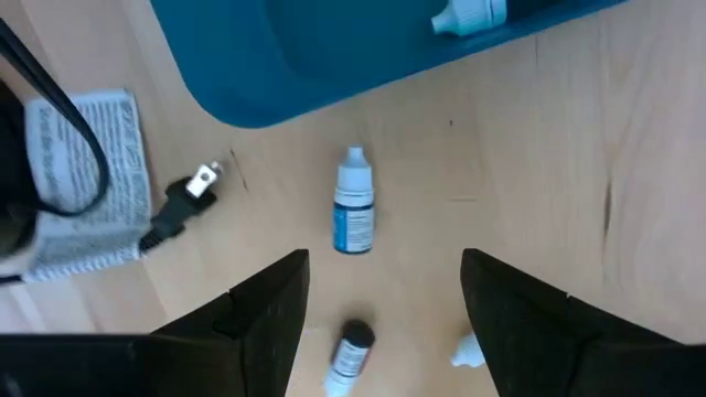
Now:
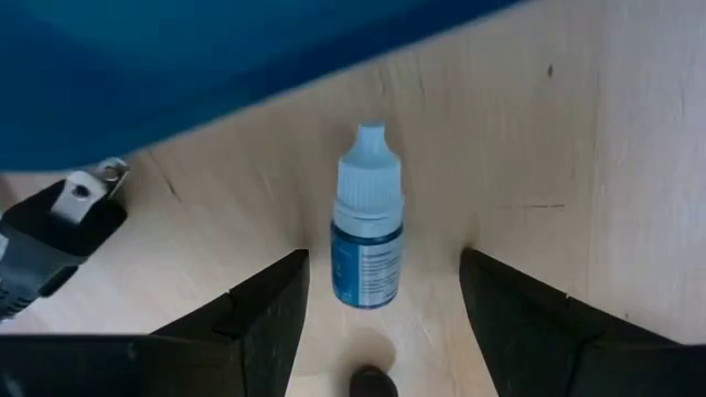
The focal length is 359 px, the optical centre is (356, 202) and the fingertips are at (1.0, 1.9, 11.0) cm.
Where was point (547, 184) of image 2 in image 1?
[460, 187]
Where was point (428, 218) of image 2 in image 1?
[394, 204]
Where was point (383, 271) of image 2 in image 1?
[361, 229]
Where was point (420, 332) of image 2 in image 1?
[390, 284]
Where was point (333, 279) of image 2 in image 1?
[333, 236]
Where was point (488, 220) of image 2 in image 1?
[429, 206]
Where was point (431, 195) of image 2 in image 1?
[394, 189]
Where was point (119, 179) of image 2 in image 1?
[219, 176]
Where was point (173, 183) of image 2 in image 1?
[246, 182]
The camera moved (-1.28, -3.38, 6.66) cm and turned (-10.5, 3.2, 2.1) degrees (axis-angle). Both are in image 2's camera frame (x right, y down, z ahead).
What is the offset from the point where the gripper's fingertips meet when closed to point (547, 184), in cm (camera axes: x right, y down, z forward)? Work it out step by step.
Same point in image 1: (460, 187)
Lens distortion: small
Without the rotation = (460, 187) rotated by (10.5, -3.2, -2.1) degrees = (439, 117)
Shift in x = 439 - 547 = -108 px
Pixels from centre = 439 - 356 = 83 px
Depth = (focal length * move right - pixels from centre * move ahead) / shift = (359 * (-1.28) - 83 * 6.66) / (-108) = (-459.52 - 552.78) / (-108) = -1012.3 / (-108) = 9.4 cm
Right of the camera = (x - centre x) * depth / focal length = (547 - 356) * 9.4 / 359 = 5.0 cm
Down from the camera = (y - centre y) * depth / focal length = (184 - 202) * 9.4 / 359 = -0.5 cm
Offset = (right, down, depth) - fingertips = (5.0, -0.5, 9.4) - (1.0, 1.9, 11.0) = (4.0, -2.4, -1.6) cm
Is that point where the fingertips would close? no
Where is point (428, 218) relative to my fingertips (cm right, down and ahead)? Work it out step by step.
Same point in image 1: (394, 204)
Lens distortion: small
Without the rotation = (394, 204) rotated by (10.5, -3.2, -2.1) degrees = (373, 137)
Shift in y = 137 - 218 = -81 px
Pixels from centre = 137 - 202 = -65 px
Depth = (focal length * move down - pixels from centre * move ahead) / shift = (359 * (-3.38) - (-65) * 6.66) / (-81) = (-1213.42 - (-432.9)) / (-81) = -780.52 / (-81) = 9.6 cm
Right of the camera = (x - centre x) * depth / focal length = (428 - 356) * 9.6 / 359 = 1.9 cm
Down from the camera = (y - centre y) * depth / focal length = (218 - 202) * 9.6 / 359 = 0.4 cm
Offset = (right, down, depth) - fingertips = (1.9, 0.4, 9.6) - (1.0, 1.9, 11.0) = (0.9, -1.5, -1.4) cm
Is that point where the fingertips would close? no
